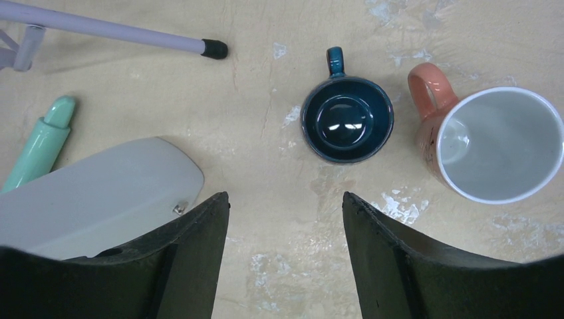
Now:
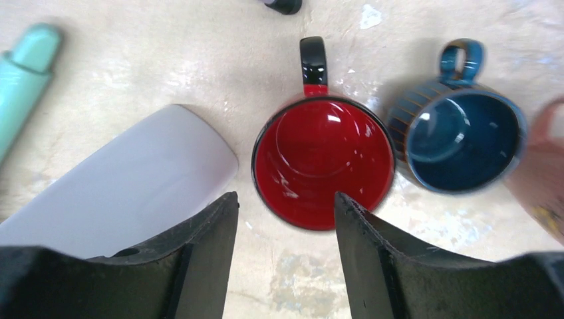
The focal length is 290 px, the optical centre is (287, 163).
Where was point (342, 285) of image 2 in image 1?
[309, 279]
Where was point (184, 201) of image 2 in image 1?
[144, 190]
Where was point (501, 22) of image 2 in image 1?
[375, 34]
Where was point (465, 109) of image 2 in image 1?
[364, 100]
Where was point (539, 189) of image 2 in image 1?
[422, 146]
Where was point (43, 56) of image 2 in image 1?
[63, 117]
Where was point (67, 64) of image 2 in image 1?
[81, 121]
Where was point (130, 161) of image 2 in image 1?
[105, 164]
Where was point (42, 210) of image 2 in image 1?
[38, 185]
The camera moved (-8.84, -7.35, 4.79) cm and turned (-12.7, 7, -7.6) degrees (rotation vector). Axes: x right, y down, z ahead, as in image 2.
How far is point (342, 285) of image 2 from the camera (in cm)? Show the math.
Same point in image 1: (309, 279)
Lens distortion: small
With the camera's turn undone = (309, 279) rotated by (12.7, -7, 7.6) degrees = (263, 209)
Parallax in x = 263 - 342 = -79 px
Pixels from centre = 263 - 287 = -24 px
Depth = (focal length × move right - pixels from centre × move ahead) / parallax = (290 × (-8.84) - (-24) × 4.79) / (-79) = (-2563.6 - (-114.96)) / (-79) = -2448.64 / (-79) = 31.0 cm
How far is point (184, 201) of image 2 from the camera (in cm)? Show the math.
Same point in image 1: (144, 190)
Lens distortion: small
With the camera's turn undone = (144, 190) rotated by (12.7, -7, 7.6) degrees = (97, 102)
Parallax in y = 102 - 201 = -99 px
Pixels from centre = 102 - 163 = -61 px
Depth = (focal length × move down - pixels from centre × move ahead) / parallax = (290 × (-7.35) - (-61) × 4.79) / (-99) = (-2131.5 - (-292.19)) / (-99) = -1839.31 / (-99) = 18.6 cm
